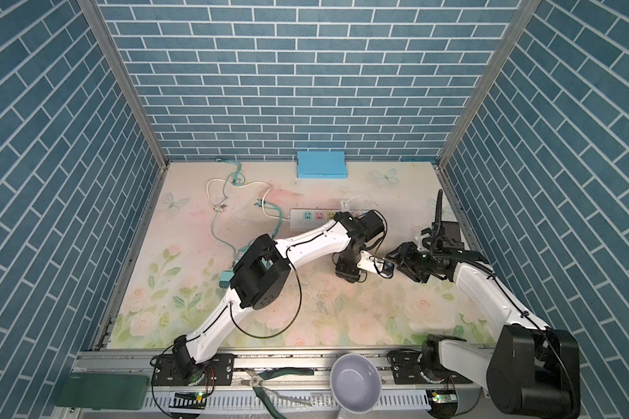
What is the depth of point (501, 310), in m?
0.48
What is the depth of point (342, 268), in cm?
80.8
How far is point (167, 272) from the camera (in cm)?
92.7
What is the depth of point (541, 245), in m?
0.78
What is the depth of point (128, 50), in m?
0.92
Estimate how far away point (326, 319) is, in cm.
83.6
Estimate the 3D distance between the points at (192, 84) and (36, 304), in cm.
74.5
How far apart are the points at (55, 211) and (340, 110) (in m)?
0.91
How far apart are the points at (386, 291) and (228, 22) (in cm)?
93.0
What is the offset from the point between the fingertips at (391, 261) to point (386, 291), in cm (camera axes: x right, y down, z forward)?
-1.3, 9.7, 1.4
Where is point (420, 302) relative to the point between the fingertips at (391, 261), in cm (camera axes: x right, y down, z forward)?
8.3, 12.2, -0.4
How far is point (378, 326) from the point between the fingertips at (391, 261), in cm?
18.7
